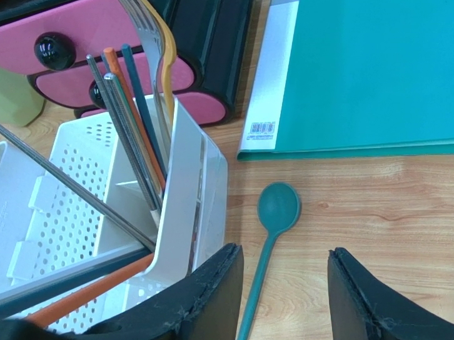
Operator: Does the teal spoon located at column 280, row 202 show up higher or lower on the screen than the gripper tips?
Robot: higher
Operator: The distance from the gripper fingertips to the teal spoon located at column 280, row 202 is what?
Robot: 21.3 cm
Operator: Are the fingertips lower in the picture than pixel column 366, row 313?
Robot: no
